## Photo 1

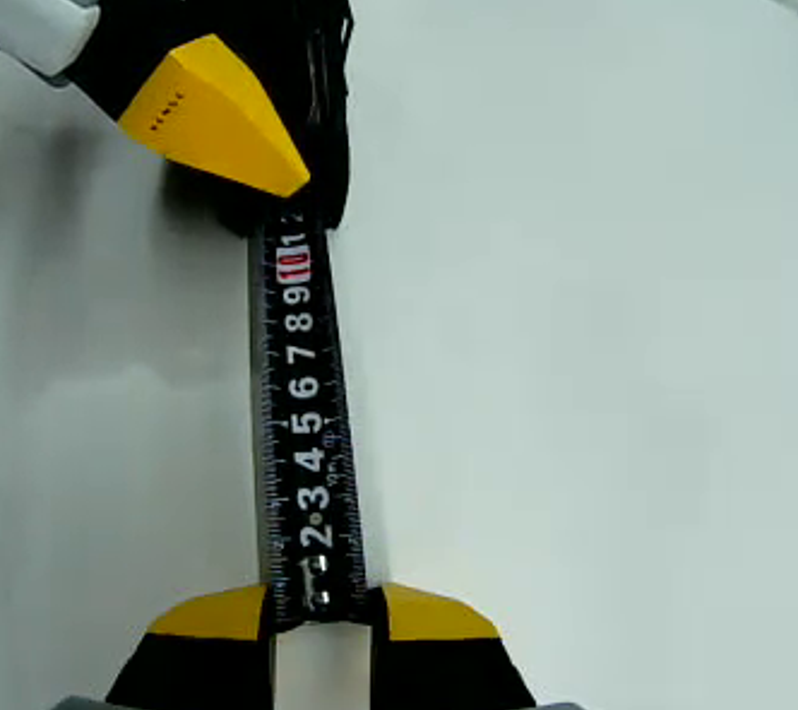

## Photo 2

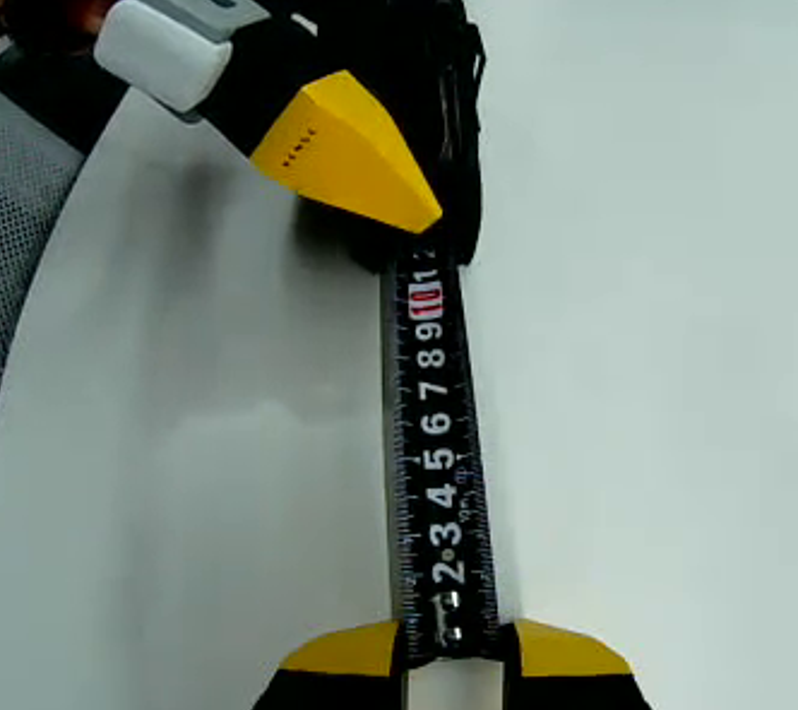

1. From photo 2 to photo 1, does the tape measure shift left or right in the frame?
left
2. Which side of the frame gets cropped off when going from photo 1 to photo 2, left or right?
right
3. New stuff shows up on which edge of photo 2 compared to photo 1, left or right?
left
